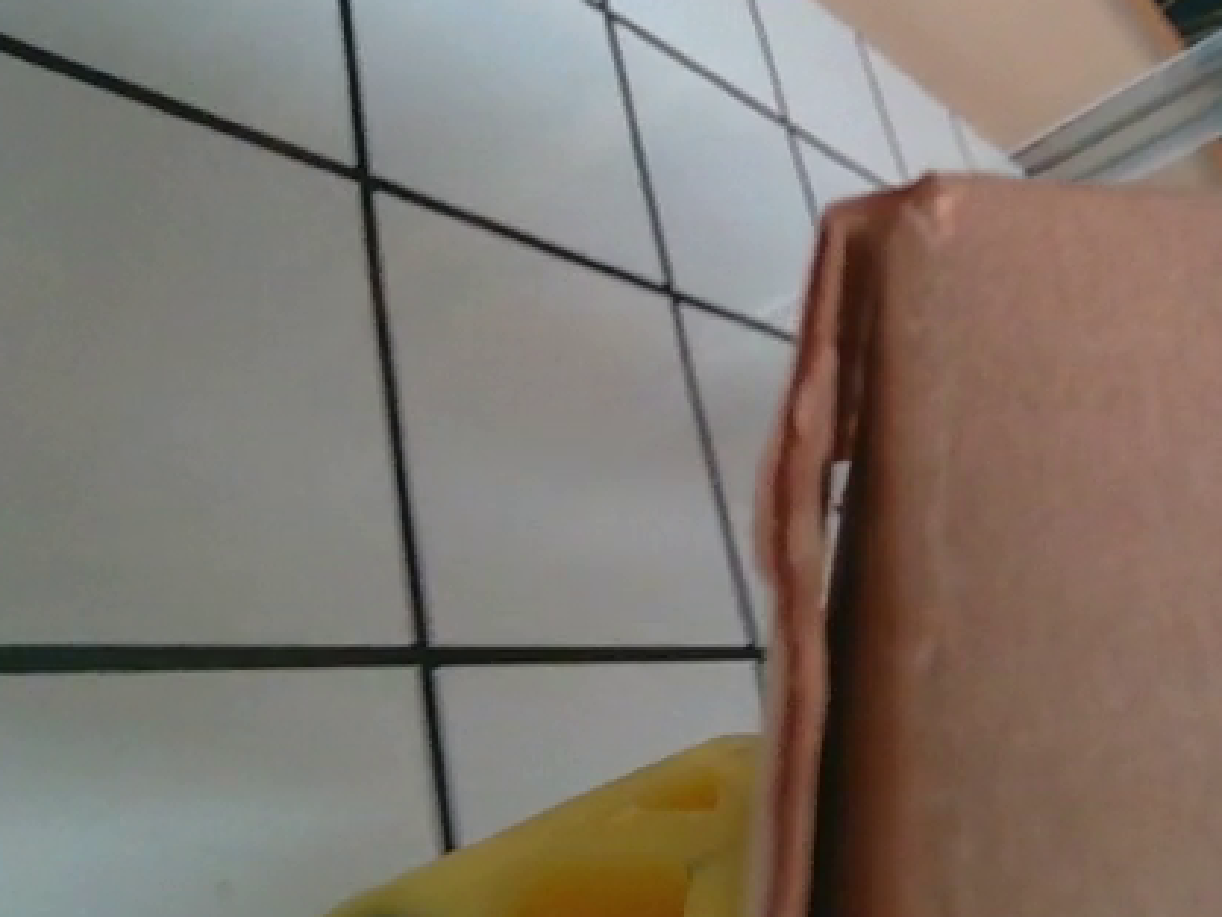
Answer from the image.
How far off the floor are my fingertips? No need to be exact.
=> 106 millimeters.
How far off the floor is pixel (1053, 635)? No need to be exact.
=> 140 millimeters.
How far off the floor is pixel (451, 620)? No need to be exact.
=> 0 millimeters.
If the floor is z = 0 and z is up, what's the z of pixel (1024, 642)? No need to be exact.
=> 139 millimeters.
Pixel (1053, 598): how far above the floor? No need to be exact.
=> 141 millimeters.
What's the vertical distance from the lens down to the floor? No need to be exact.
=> 163 millimeters.
